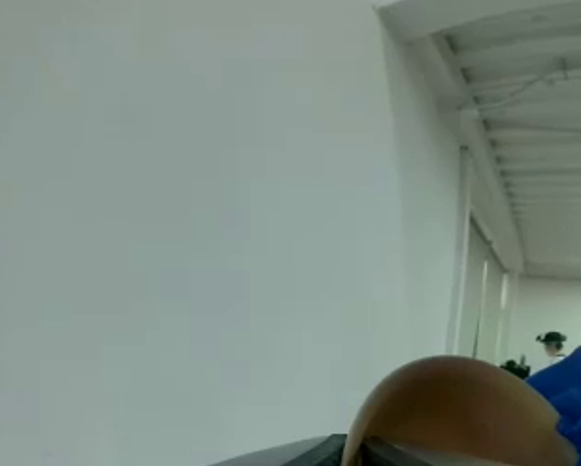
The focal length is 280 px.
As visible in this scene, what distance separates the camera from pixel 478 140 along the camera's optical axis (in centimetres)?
168.9

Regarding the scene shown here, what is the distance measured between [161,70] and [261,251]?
387mm

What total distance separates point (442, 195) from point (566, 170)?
150.8cm

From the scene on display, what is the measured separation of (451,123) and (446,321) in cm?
118.6

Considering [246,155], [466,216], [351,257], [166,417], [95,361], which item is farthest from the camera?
[466,216]

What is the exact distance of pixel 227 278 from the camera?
21.56 inches

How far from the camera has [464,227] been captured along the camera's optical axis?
5.268 ft

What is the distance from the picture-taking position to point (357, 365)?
0.807m

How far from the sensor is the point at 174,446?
16.56 inches

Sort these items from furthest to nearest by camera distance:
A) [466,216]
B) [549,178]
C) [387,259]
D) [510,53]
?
1. [549,178]
2. [466,216]
3. [510,53]
4. [387,259]

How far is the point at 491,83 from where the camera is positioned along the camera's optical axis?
54.31 inches

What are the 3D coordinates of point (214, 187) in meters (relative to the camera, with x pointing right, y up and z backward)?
(-0.142, 0.086, -0.547)

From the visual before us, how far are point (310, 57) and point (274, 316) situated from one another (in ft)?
2.204

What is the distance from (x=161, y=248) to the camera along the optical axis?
1.545 feet

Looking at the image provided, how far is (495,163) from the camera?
6.559 feet

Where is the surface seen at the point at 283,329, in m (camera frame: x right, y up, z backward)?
(-0.019, -0.216, -0.626)

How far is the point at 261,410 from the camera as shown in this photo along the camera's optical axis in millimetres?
556

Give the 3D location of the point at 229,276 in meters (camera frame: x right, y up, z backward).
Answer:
(-0.119, -0.080, -0.549)

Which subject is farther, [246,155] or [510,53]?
[510,53]

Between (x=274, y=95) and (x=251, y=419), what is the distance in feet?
2.371

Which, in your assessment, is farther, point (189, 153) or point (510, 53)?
point (510, 53)

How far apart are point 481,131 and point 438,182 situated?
790 millimetres

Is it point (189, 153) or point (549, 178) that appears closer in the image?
point (189, 153)
